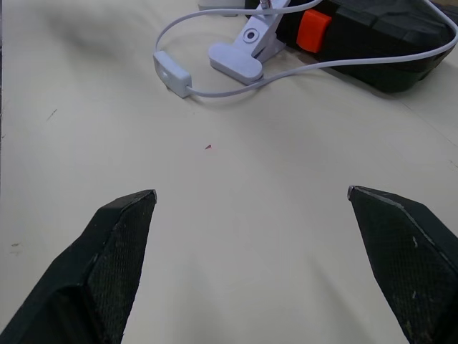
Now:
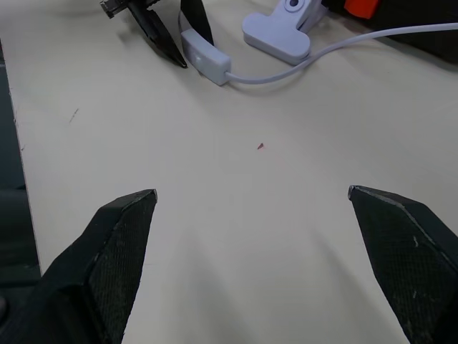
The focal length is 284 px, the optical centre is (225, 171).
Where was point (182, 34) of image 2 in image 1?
[154, 54]
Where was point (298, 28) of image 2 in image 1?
[254, 56]
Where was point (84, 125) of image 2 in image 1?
[59, 122]
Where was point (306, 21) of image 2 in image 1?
[262, 51]
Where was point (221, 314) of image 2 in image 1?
[146, 272]
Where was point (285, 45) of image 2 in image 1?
[242, 68]
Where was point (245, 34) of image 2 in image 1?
[211, 60]
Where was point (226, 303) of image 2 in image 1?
[152, 264]
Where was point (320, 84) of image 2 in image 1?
[269, 101]
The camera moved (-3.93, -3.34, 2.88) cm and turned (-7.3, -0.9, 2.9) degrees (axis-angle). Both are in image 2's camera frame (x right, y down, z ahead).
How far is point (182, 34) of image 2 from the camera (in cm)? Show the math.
Match in image 1: (154, 54)
Lens distortion: small
Corrected for the turn = (154, 54) rotated by (7.3, 0.9, -2.9) degrees = (147, 14)
Disparity in x = 147 - 182 = -35 px
Pixels from centre = 147 - 225 = -78 px
Depth = (focal length · move right - pixels from centre · move ahead) / disparity = (284 · (-3.93) - (-78) · 2.88) / (-35) = (-1116.12 - (-224.64)) / (-35) = -891.48 / (-35) = 25.5 cm
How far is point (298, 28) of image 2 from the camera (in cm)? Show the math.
Match in image 1: (254, 56)
Lens distortion: small
Corrected for the turn = (254, 56) rotated by (7.3, 0.9, -2.9) degrees = (253, 10)
Disparity in x = 253 - 298 = -45 px
Pixels from centre = 253 - 225 = 28 px
Depth = (focal length · move right - pixels from centre · move ahead) / disparity = (284 · (-3.93) - 28 · 2.88) / (-45) = (-1116.12 - 80.64) / (-45) = -1196.76 / (-45) = 26.6 cm
